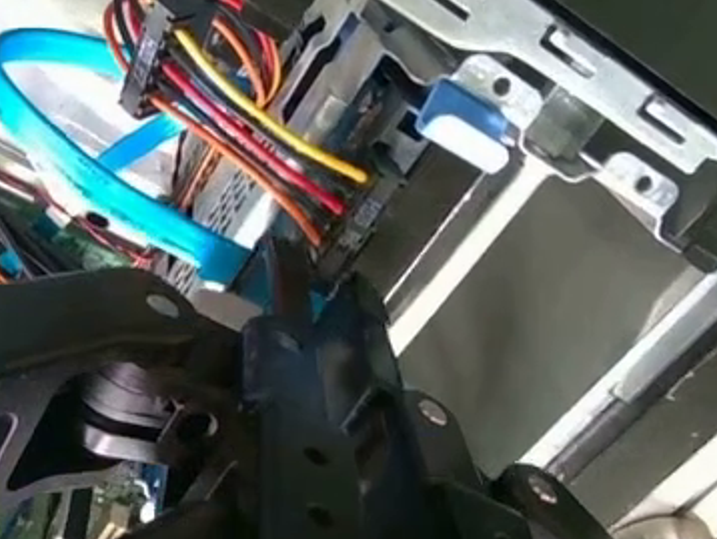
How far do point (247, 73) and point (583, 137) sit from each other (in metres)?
0.082

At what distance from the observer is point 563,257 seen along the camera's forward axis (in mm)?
237

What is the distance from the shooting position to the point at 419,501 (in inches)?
3.99

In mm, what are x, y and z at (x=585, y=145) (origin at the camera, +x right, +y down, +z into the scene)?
(42, -23, 160)

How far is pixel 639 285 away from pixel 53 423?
5.45 inches

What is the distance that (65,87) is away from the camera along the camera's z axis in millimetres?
288

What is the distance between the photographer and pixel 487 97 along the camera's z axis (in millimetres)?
149

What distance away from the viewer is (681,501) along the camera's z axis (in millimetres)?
447

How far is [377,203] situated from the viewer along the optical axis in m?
0.154

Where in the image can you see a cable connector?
(343, 237)

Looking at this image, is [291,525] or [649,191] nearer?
[291,525]

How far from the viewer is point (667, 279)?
0.586ft

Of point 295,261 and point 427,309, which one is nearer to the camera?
point 295,261

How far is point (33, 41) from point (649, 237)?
14.5 centimetres

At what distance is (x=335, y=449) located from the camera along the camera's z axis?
0.093 m

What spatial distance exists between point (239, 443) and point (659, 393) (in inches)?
4.17

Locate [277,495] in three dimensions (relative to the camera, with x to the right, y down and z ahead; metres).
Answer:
(-0.008, 0.023, 0.080)

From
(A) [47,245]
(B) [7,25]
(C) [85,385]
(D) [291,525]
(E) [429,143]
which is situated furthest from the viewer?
(B) [7,25]
